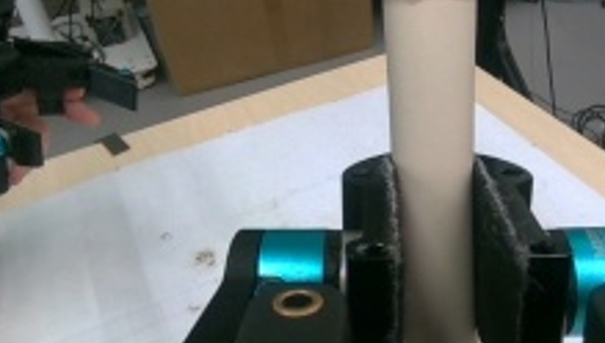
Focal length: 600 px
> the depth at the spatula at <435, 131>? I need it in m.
Approximately 0.091 m.
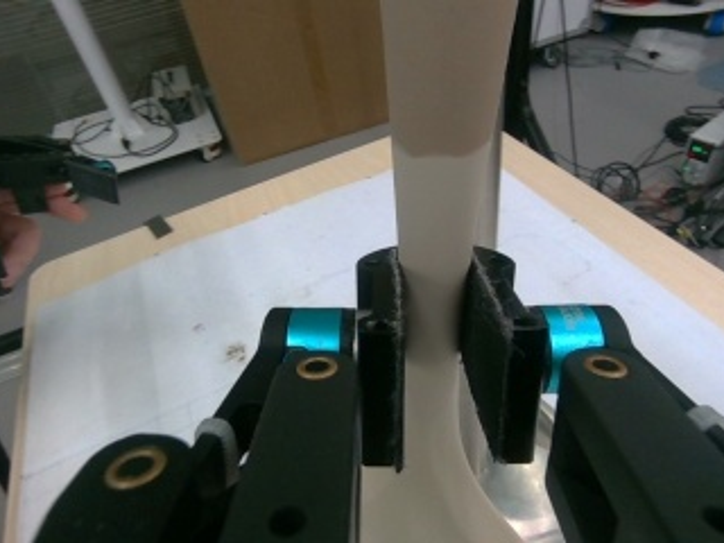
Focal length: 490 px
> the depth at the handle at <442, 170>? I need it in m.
Approximately 0.084 m.
